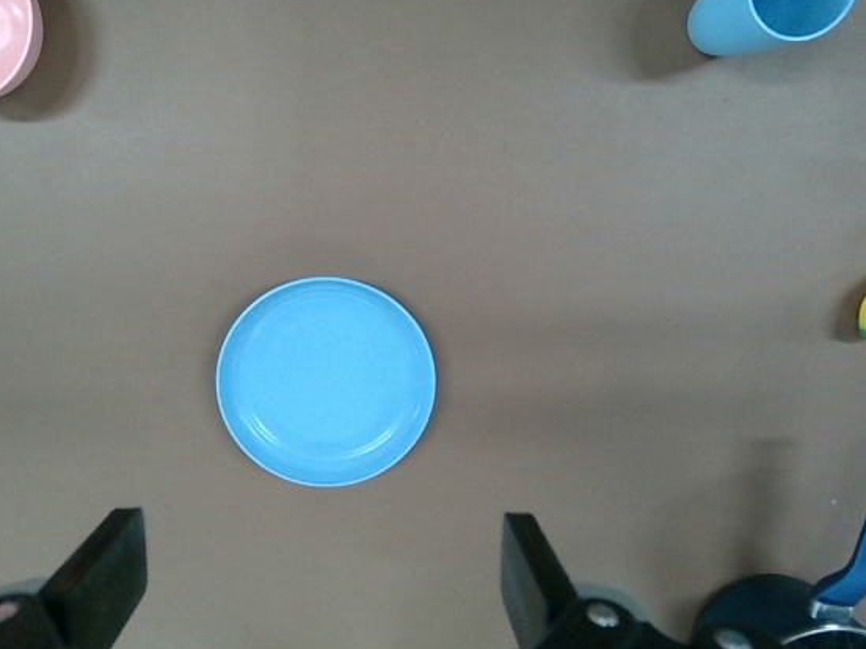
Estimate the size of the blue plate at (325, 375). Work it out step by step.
Real span ≈ 20.0 cm
Opposite edges: (217, 381), (435, 381)
Apparent span = 435 − 217 = 218 px
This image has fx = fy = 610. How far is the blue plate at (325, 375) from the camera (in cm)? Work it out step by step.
Depth = focal length × real span ÷ apparent span = 610 × 20.0 ÷ 218 = 56.0 cm
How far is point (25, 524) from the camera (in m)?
0.599
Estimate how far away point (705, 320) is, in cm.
56.4
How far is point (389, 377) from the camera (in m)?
0.567
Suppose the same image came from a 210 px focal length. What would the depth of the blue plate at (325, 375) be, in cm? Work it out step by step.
Depth = focal length × real span ÷ apparent span = 210 × 20.0 ÷ 218 = 19.3 cm
